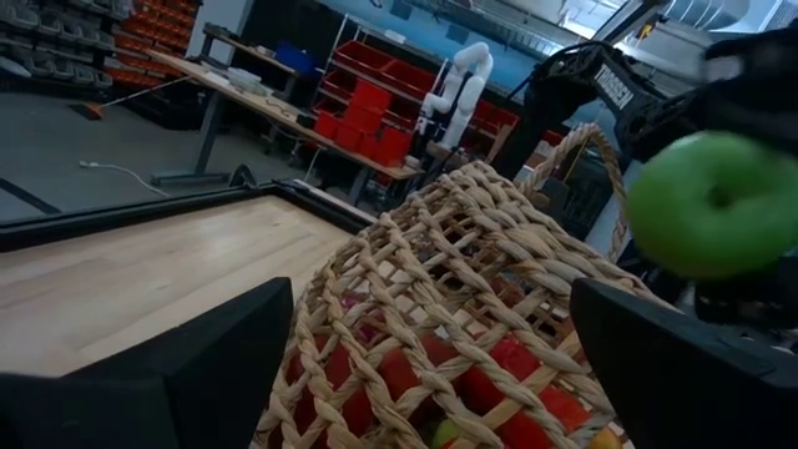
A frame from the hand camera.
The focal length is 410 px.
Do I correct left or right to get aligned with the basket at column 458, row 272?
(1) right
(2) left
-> 1
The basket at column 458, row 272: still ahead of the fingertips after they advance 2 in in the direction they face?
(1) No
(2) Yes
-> 2
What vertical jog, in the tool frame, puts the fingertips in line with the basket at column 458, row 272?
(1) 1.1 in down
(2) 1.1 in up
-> 1
